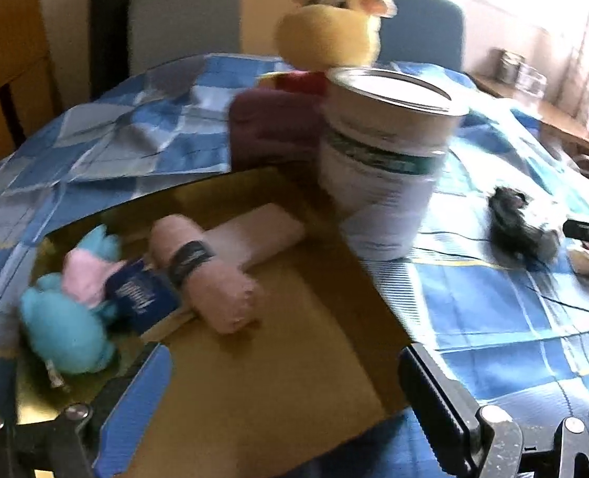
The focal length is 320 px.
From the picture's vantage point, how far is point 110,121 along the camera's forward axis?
581 mm

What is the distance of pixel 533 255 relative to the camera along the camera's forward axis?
0.33m

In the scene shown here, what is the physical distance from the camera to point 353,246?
315mm

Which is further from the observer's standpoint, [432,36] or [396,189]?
[432,36]

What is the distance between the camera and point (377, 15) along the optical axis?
11.29 inches

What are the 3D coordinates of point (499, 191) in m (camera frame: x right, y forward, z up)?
(0.286, 0.380, 0.070)

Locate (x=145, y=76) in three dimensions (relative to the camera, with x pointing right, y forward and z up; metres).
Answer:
(-0.384, 0.704, 0.434)

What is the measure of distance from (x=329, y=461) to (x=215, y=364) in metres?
0.11

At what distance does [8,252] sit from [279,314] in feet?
1.26

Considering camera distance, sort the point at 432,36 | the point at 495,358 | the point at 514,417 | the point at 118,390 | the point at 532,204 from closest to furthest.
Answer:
the point at 118,390
the point at 514,417
the point at 495,358
the point at 532,204
the point at 432,36

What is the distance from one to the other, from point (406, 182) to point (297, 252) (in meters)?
0.12

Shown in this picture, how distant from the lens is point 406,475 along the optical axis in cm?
16.7

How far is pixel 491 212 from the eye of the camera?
387mm

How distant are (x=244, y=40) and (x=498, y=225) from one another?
0.86 metres

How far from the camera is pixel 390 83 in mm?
268

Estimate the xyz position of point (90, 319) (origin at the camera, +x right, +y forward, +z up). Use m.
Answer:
(-0.160, 0.211, -0.062)

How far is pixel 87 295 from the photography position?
0.23m

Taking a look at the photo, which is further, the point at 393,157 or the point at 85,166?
the point at 85,166

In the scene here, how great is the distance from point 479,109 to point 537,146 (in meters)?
0.17

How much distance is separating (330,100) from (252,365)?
227mm

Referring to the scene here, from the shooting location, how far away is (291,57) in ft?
0.99

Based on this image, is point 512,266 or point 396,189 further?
point 512,266

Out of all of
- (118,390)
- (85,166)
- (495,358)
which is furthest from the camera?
(85,166)
